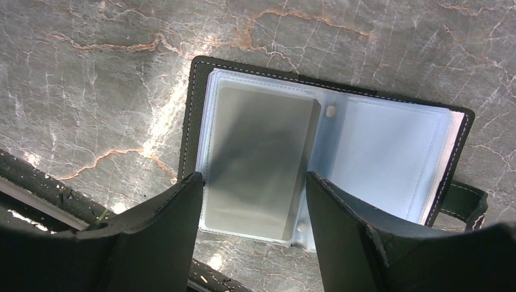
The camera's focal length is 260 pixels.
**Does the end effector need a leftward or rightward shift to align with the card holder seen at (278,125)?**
For the card holder seen at (278,125), it's right.

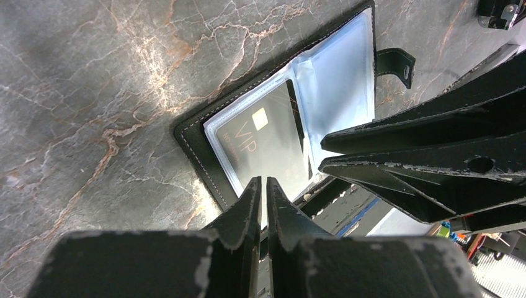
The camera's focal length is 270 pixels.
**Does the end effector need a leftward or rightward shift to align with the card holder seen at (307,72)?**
For the card holder seen at (307,72), it's right.

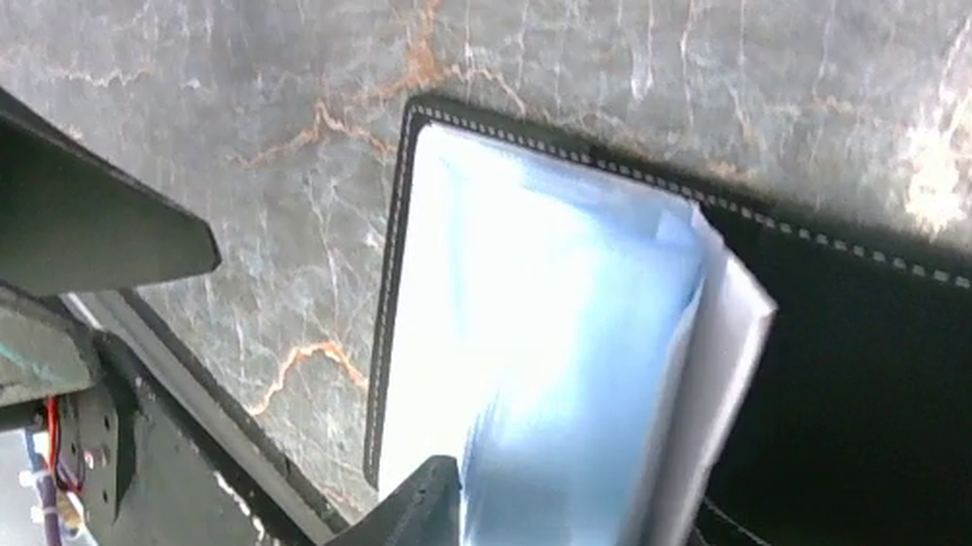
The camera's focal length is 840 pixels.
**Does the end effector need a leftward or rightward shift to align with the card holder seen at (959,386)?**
For the card holder seen at (959,386), it's right.

